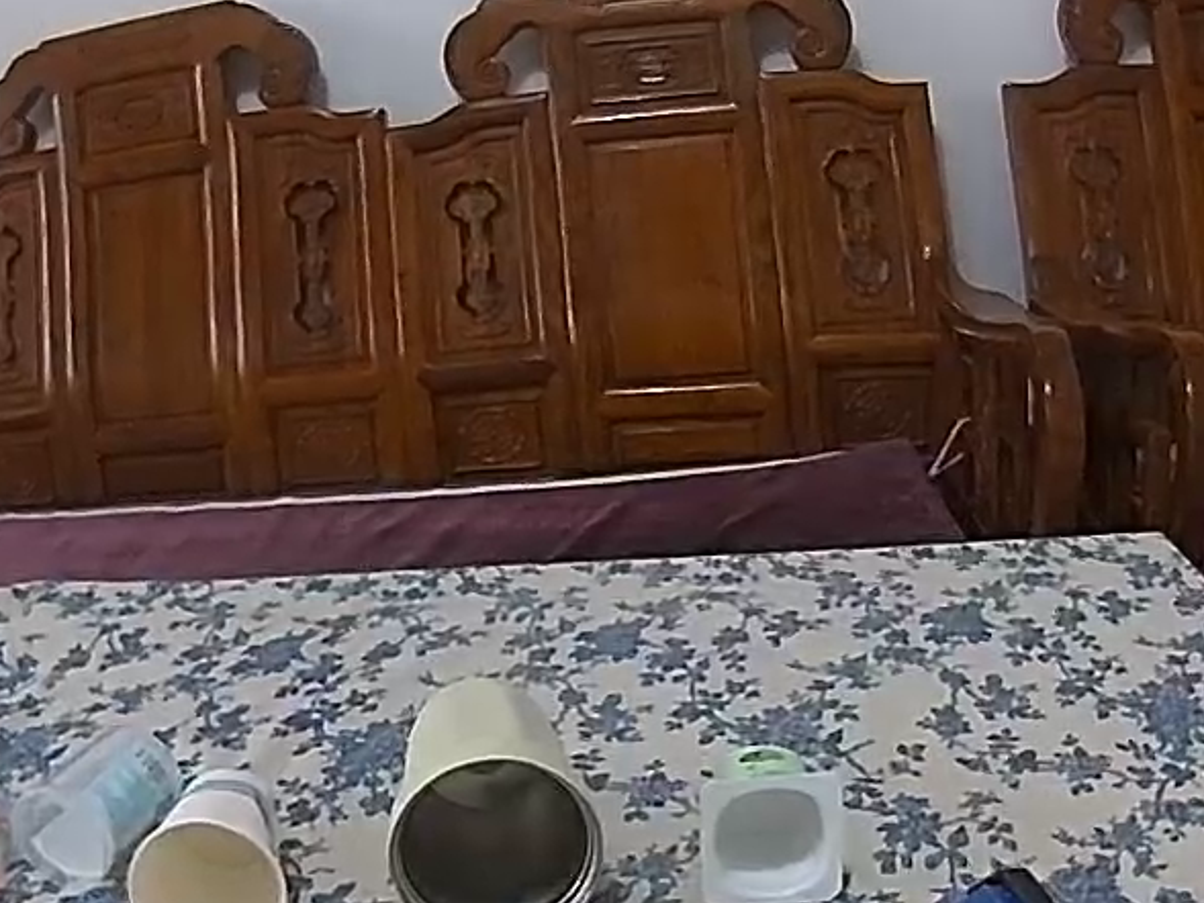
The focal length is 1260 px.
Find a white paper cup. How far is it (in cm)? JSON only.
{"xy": [207, 887], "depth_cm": 53.7}
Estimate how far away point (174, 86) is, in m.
1.648
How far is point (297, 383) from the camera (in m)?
1.652
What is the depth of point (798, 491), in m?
1.383
